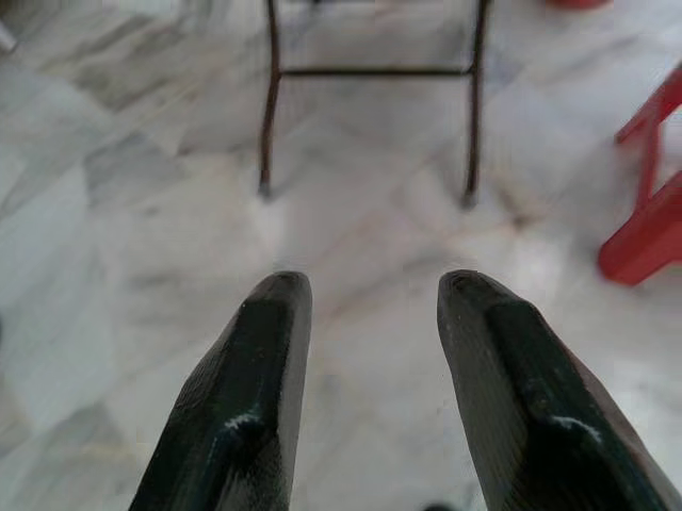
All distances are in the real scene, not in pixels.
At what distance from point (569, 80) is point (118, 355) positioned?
3.577ft

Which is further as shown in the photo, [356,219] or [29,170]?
[29,170]

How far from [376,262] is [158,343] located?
0.44 metres

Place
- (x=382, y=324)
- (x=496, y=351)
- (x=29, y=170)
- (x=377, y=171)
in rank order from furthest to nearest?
1. (x=29, y=170)
2. (x=377, y=171)
3. (x=382, y=324)
4. (x=496, y=351)

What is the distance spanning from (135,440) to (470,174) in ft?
2.59

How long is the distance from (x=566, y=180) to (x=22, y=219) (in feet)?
3.89

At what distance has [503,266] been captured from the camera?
0.79 metres

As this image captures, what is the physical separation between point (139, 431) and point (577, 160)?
986mm

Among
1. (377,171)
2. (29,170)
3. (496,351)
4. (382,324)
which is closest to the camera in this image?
(496,351)

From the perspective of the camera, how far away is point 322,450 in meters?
0.67

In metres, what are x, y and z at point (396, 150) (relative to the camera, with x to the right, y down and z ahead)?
(0.108, -0.211, 0.909)

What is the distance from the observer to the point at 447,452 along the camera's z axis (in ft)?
2.11

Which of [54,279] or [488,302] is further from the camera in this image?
[54,279]

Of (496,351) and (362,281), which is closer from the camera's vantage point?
(496,351)

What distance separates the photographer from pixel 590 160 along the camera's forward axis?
0.85 metres

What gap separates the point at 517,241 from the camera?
2.640 feet

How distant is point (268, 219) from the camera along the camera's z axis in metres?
0.88

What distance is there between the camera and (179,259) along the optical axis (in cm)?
87.0

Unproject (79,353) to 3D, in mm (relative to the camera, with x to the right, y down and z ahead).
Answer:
(-523, 205, 832)

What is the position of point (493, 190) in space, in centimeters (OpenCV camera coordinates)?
(29.3, -11.9, 84.8)

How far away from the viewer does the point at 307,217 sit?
0.87m

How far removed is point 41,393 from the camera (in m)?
0.82

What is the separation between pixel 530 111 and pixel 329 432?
75.7 cm
